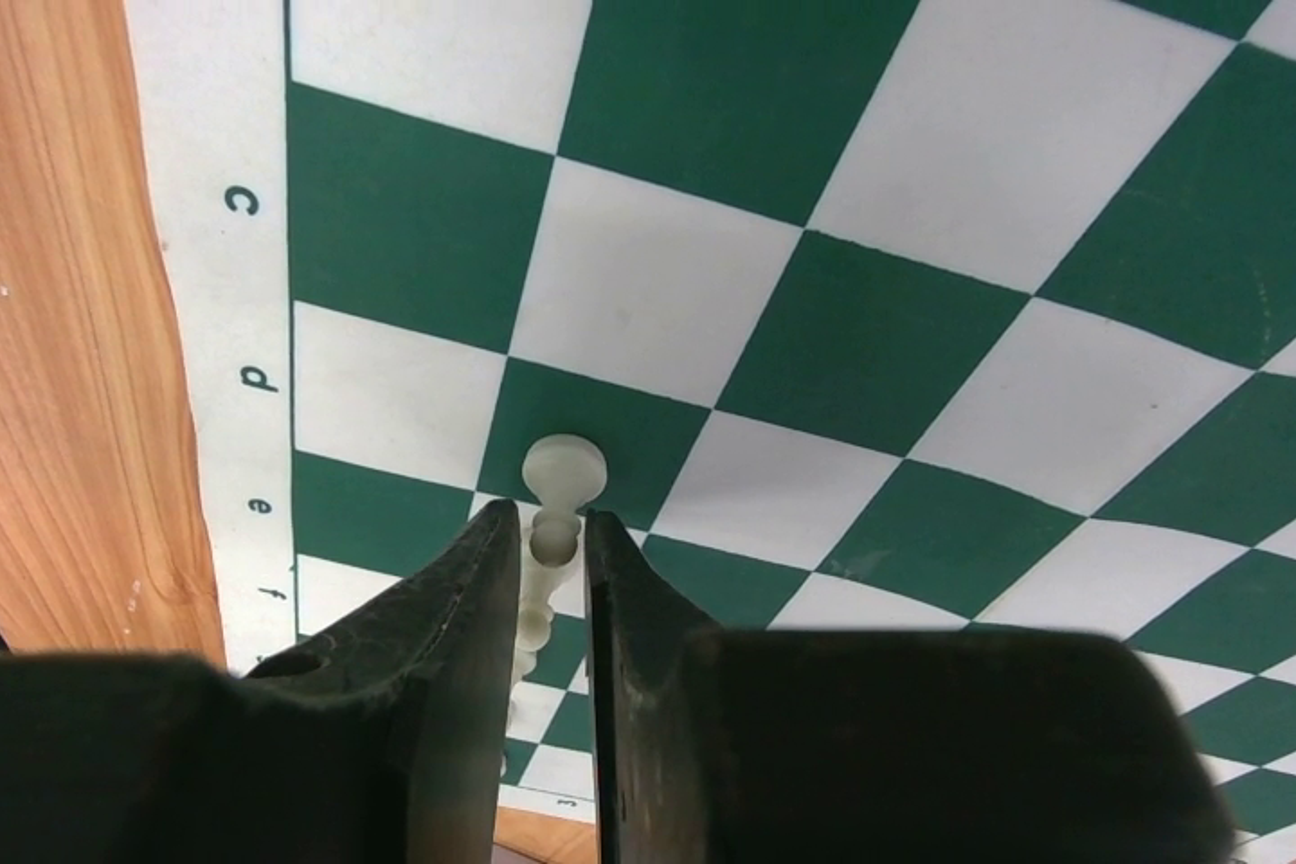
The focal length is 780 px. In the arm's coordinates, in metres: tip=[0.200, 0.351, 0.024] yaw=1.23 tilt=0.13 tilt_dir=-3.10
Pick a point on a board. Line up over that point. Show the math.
Board: at (891, 256)
Spot straight below the gripper: (548, 521)
Offset right in the image ≈ 0.052 m
Offset up in the image ≈ 0.057 m
Image right, in the arm's axes = (cos(yaw), sin(yaw)) = (cos(1.23), sin(1.23)) = (0.334, 0.942)
Image up, in the arm's axes = (-sin(yaw), cos(yaw)) = (-0.942, 0.334)
Move = offset right · image right + offset up · image up = 0.052 · (0.334, 0.942) + 0.057 · (-0.942, 0.334) = (-0.036, 0.068) m
New position = tip + move = (0.200, 0.351) + (-0.036, 0.068) = (0.164, 0.419) m
Length of the move = √((-0.036)² + 0.068²) = 0.077 m
Lined up before moving (within 0.02 m)? 0.077 ≥ 0.02, so no
